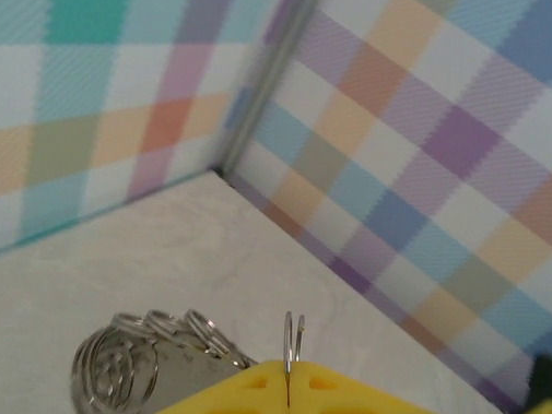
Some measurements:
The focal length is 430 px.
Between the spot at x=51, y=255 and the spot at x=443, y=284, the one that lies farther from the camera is the spot at x=443, y=284.
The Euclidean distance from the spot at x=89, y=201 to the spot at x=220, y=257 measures 207 mm.
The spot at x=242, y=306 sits 618 mm from the camera.
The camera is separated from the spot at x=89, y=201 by 619 mm.
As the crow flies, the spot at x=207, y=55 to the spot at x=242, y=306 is 364 mm.
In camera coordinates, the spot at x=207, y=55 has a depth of 622 mm.
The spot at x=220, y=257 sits 674 mm from the camera.
